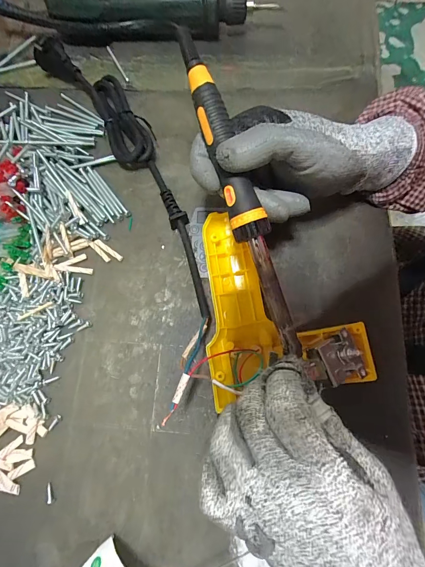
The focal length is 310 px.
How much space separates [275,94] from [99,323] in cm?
29.4

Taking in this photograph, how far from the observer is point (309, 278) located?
272mm

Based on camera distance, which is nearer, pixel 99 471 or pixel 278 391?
pixel 278 391

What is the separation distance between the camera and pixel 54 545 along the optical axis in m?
0.219

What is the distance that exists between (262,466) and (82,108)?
0.362 meters

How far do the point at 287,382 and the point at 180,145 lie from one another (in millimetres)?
260

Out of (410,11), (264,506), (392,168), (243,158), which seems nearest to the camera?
(264,506)

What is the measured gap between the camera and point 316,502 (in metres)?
0.133

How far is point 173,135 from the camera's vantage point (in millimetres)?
317

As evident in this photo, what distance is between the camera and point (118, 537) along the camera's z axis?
0.721 ft

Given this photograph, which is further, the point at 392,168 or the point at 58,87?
the point at 58,87

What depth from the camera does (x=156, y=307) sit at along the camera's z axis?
268mm

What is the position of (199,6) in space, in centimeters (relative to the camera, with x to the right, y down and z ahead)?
(-1.4, -29.2, 33.1)

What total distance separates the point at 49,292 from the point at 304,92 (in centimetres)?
32.2

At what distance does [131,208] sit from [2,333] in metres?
0.158

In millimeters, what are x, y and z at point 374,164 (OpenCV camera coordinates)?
(119, -87, 233)

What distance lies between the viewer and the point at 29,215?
277mm

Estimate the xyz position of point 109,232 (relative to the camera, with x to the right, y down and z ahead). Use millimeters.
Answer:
(-99, -48, 289)

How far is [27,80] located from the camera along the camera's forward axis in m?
0.340

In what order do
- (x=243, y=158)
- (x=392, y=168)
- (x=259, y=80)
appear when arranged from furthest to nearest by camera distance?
1. (x=259, y=80)
2. (x=392, y=168)
3. (x=243, y=158)

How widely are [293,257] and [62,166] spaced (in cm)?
23.7

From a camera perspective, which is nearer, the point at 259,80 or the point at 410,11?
the point at 259,80

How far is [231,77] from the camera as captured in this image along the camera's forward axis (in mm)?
333
